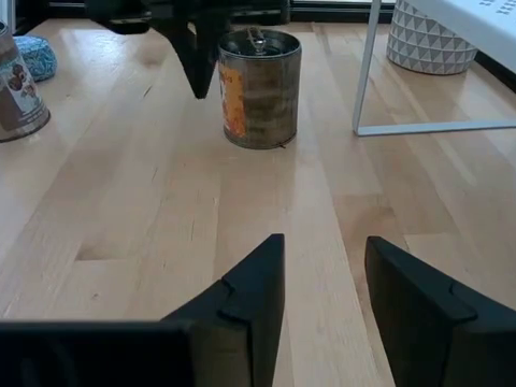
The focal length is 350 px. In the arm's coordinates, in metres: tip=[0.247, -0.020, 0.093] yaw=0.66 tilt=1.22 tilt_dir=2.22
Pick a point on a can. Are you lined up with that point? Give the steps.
Can: at (0, 109)
Where the gripper would land, going straight down: below the image
Offset right in the image ≈ -0.275 m
Offset up in the image ≈ 0.216 m
Image right, in the arm's axes = (cos(yaw), sin(yaw)) = (cos(0.66), sin(0.66)) = (0.790, 0.613)
Image up, in the arm's axes = (-sin(yaw), cos(yaw)) = (-0.613, 0.790)
Move = offset right × image right + offset up × image up = -0.275 × (0.790, 0.613) + 0.216 × (-0.613, 0.790) = (-0.350, 0.002) m
Target = tip + move = (0.247, -0.020) + (-0.350, 0.002) = (-0.103, -0.018) m
Distance to move = √((-0.350)² + 0.002²) = 0.350 m
Lined up (within 0.02 m)? 0.350 ≥ 0.02, so no
